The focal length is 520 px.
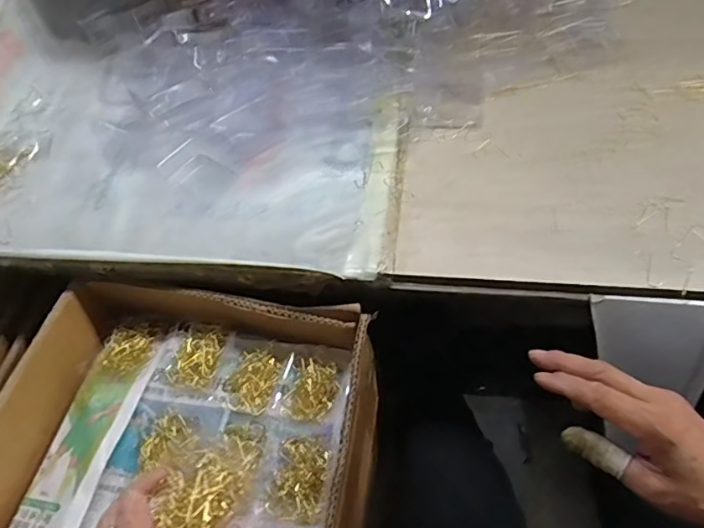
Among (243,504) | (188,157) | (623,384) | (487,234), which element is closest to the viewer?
(623,384)

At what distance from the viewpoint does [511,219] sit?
51.9 cm

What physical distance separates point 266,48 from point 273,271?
0.891 ft

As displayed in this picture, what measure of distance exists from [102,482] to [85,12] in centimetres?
61.7

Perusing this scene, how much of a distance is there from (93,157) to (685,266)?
621 millimetres

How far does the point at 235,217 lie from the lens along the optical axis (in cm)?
53.6

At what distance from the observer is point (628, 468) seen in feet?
1.078

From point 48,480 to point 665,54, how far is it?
82.6cm

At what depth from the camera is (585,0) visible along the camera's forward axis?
0.647 m

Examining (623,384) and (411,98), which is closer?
(623,384)

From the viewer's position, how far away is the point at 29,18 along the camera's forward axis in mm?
692

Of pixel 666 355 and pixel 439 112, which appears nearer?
pixel 666 355

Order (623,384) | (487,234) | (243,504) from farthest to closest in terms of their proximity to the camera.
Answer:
(487,234) > (243,504) > (623,384)

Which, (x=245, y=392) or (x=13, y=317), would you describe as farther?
(x=13, y=317)

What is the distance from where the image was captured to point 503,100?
0.606 meters

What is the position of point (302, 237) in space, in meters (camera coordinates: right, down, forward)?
(-0.049, -0.026, 0.518)

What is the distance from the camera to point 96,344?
1.888 feet

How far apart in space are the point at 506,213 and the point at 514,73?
0.700 ft

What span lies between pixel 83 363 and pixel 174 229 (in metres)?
0.175

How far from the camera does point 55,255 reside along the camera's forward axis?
1.730 feet

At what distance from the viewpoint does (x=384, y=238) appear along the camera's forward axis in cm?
51.4

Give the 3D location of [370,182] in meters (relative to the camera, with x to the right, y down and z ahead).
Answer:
(0.020, -0.087, 0.553)

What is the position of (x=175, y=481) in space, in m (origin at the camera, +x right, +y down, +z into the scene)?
(-0.116, 0.143, 0.347)
